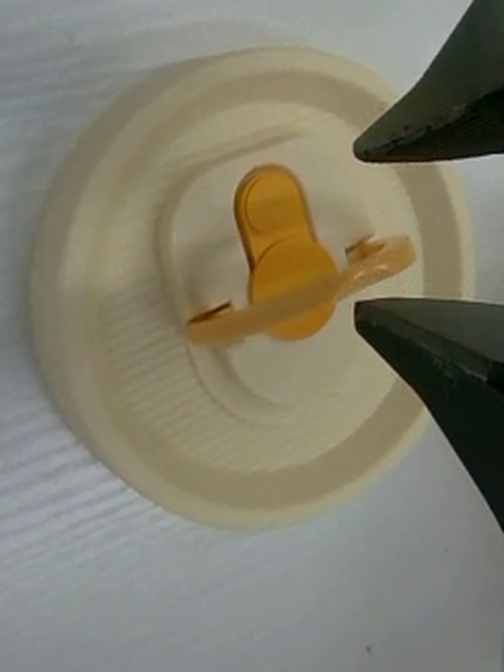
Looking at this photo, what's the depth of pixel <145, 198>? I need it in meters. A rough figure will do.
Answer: 0.17 m
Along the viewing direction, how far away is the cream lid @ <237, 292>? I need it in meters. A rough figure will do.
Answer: 0.19 m
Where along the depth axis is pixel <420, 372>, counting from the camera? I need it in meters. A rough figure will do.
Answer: 0.11 m
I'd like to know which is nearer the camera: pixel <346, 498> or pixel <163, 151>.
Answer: Pixel <163, 151>
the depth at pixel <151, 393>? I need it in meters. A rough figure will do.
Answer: 0.18 m
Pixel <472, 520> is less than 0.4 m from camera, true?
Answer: Yes
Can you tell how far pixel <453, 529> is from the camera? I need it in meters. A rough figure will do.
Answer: 0.26 m
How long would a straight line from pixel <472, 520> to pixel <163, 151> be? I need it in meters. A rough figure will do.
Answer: 0.16 m
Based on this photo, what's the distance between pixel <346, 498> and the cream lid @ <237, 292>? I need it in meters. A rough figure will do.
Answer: 0.06 m
